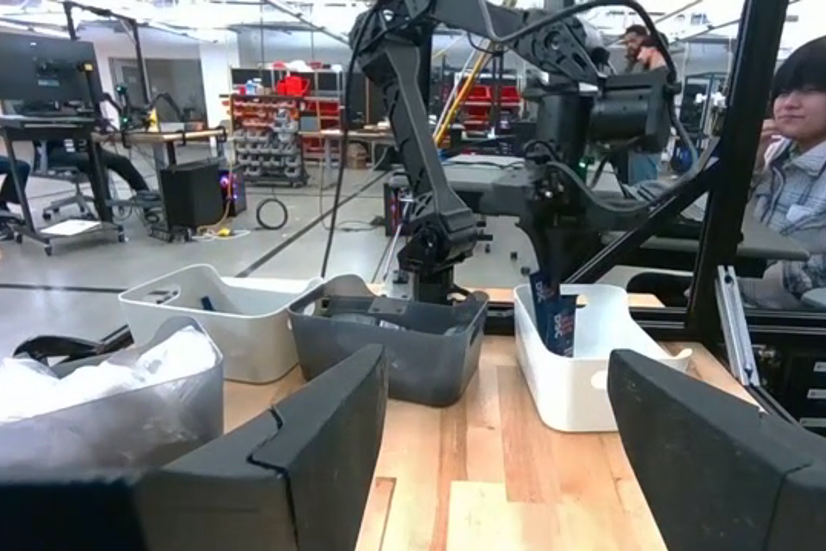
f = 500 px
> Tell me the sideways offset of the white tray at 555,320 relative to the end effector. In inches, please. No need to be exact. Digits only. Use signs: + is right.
+4
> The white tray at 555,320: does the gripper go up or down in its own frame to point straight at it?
down
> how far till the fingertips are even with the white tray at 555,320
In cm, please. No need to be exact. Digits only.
36
